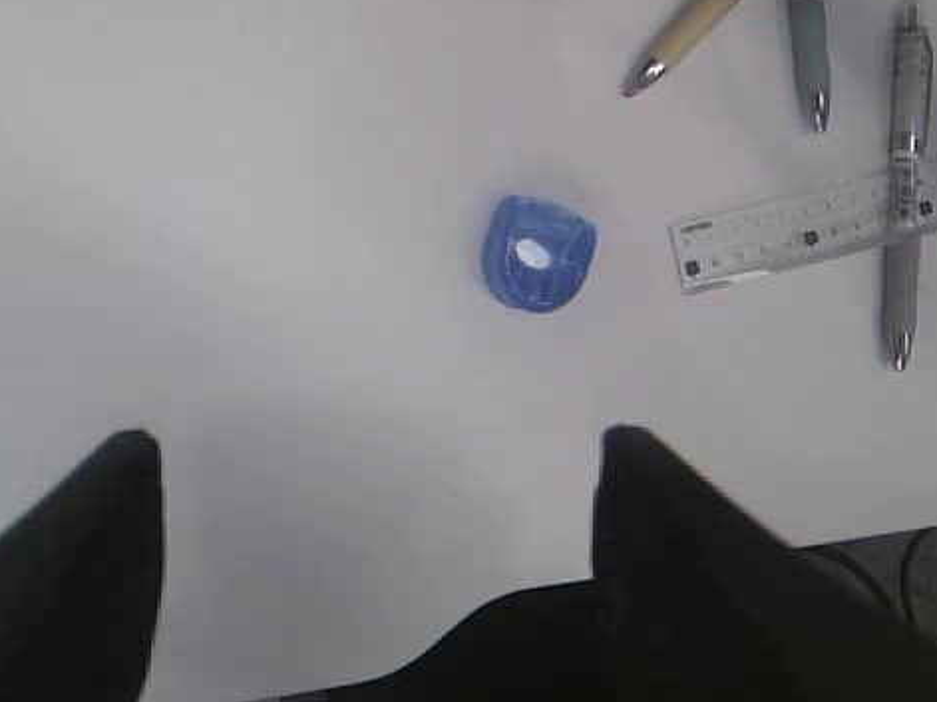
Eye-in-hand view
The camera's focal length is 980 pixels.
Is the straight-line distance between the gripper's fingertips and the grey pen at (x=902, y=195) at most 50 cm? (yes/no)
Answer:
Yes
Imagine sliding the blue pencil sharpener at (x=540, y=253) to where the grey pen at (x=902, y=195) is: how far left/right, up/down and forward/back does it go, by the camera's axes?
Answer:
15.4 cm right, 2.3 cm up and 4.7 cm forward
